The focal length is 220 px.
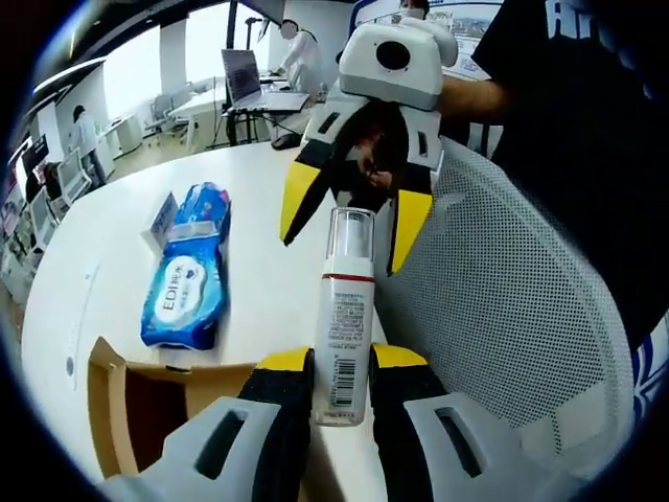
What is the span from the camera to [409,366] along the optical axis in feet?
0.269

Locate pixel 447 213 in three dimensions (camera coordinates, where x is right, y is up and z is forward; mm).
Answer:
(125, 41, 238)

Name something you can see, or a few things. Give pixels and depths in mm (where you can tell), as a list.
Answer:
- white pump bottle (342, 324): 100 mm
- small white-and-blue packet (162, 214): 303 mm
- box (115, 397)

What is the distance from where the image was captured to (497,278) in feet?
0.602

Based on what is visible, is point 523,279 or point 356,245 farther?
point 523,279

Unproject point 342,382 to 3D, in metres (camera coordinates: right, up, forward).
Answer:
(0.000, -0.062, 0.089)

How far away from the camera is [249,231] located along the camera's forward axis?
365 mm

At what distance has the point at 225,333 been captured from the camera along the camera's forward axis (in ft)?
0.793

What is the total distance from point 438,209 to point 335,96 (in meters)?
0.178

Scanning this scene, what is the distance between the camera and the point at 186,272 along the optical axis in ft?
0.842

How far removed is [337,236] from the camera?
4.64 inches

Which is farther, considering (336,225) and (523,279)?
(523,279)

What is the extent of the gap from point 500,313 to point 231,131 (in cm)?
101.1

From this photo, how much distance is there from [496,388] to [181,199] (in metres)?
0.650

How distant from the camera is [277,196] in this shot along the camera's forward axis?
0.439m

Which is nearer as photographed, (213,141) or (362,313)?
(362,313)

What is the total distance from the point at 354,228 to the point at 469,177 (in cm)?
18.1

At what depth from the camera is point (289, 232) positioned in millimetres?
122
